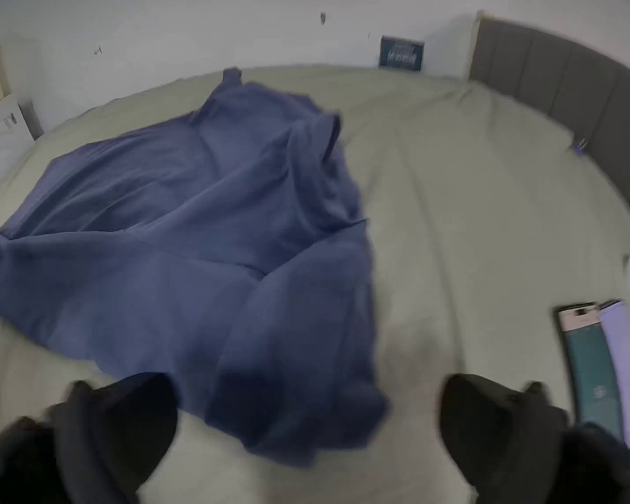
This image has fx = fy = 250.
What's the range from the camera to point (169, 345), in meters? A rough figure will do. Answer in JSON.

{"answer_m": 0.16}

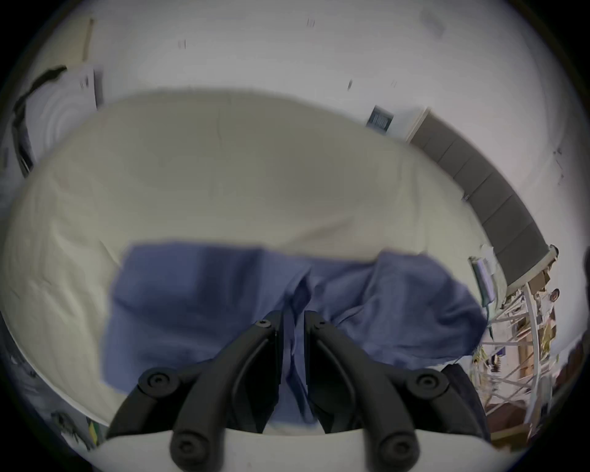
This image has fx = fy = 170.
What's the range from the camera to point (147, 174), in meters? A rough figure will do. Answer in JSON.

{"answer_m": 0.20}

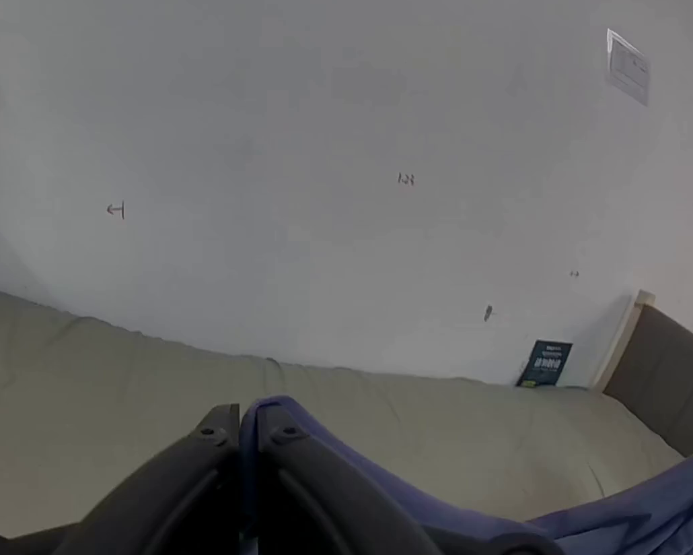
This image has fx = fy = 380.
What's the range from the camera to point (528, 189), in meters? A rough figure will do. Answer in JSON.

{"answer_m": 0.94}

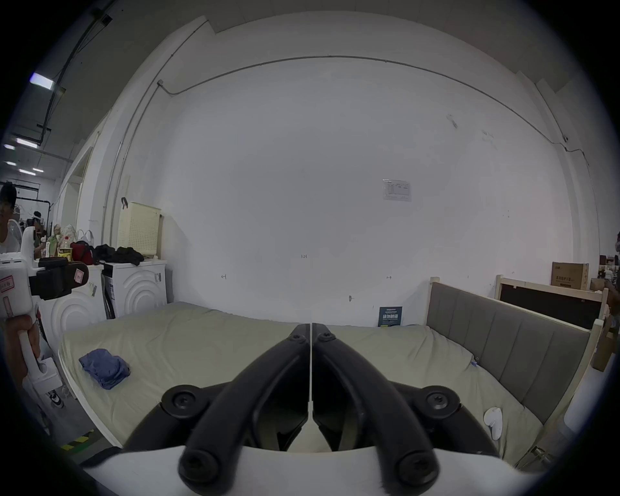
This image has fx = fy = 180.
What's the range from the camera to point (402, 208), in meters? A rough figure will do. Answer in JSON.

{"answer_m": 1.24}

